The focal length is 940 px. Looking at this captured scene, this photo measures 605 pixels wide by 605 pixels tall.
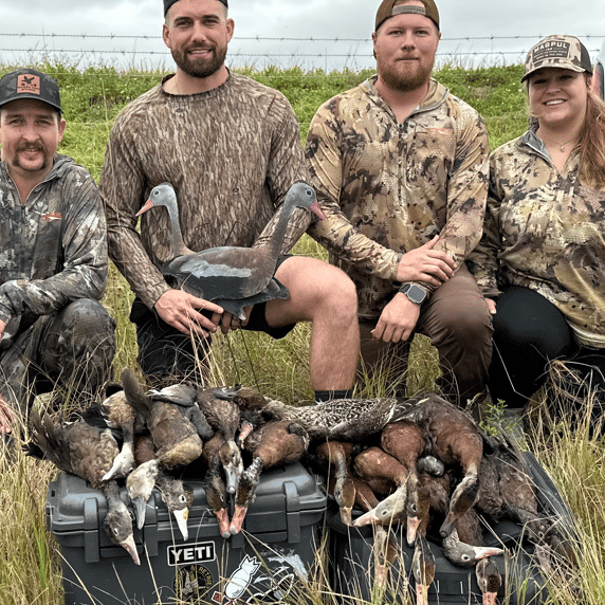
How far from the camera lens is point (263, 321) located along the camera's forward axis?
17.3ft

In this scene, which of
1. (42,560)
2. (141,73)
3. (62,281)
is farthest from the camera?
(141,73)

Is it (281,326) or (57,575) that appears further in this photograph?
(281,326)

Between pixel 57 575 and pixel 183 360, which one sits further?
pixel 183 360

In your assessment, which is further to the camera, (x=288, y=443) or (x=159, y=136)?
(x=159, y=136)

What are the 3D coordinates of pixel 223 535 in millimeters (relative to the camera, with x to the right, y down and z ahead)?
(-280, 826, 3347)

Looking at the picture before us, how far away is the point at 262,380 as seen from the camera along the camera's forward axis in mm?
5502

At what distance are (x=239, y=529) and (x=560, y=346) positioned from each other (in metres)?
2.34

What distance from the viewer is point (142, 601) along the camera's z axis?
3397 millimetres

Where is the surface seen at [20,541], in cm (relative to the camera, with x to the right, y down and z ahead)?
(-107, 91, 354)

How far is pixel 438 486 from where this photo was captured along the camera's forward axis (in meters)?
3.68

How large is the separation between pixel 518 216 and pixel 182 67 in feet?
6.70

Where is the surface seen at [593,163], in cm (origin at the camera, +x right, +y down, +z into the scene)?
(153, -73, 508)

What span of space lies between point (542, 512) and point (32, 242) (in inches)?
117

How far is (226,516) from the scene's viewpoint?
3344 mm

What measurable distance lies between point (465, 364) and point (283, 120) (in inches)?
67.2

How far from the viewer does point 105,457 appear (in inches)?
137

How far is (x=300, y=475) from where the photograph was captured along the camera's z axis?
3589mm

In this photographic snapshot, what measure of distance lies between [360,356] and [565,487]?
1.47 metres

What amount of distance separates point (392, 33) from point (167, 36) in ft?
4.11

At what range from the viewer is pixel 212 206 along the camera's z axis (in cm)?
530

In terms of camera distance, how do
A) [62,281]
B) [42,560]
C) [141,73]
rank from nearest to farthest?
[42,560], [62,281], [141,73]

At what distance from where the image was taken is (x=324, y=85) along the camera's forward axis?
1836cm
